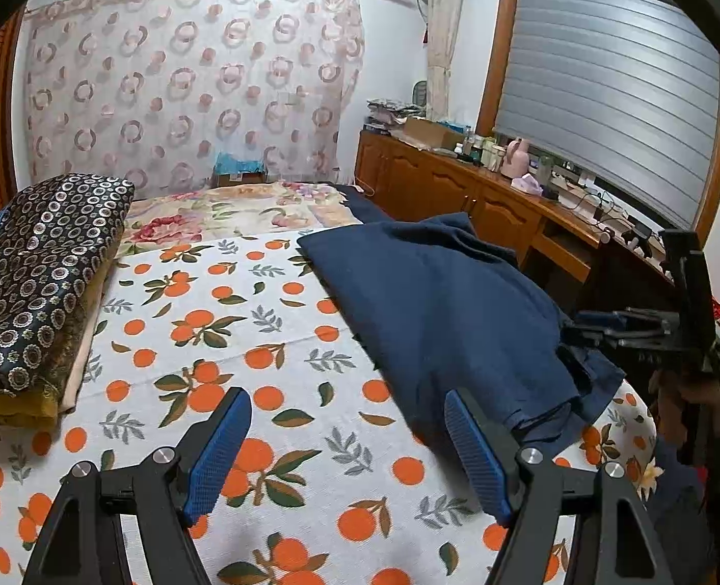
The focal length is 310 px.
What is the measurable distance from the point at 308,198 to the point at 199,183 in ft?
2.98

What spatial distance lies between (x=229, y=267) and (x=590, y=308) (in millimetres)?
874

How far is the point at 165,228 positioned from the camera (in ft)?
2.85

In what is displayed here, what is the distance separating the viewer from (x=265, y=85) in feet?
5.02

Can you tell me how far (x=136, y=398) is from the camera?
16.9 centimetres

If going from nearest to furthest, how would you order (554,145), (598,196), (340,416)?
(340,416)
(598,196)
(554,145)

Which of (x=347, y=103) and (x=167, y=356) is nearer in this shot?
(x=167, y=356)

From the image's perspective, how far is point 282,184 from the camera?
133.8cm

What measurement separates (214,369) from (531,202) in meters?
1.29

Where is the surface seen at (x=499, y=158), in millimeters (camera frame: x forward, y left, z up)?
(1477, -757, 735)

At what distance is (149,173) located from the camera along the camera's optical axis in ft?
4.78

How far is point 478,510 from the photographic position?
14.9 centimetres

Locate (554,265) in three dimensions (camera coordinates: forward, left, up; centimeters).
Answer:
(123.0, -88.5, 13.6)

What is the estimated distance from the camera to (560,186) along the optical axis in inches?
50.94

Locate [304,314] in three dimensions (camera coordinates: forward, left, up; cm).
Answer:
(27.1, 4.8, -1.9)

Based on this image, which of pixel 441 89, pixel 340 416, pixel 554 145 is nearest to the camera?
pixel 340 416

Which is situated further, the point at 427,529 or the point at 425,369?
the point at 425,369

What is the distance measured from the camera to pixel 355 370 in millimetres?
229

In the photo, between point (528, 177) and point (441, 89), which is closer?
point (528, 177)

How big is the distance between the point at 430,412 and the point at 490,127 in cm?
196.0

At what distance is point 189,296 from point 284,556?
233 millimetres

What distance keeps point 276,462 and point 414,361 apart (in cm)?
12.3

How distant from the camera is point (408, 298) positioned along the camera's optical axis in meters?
0.28
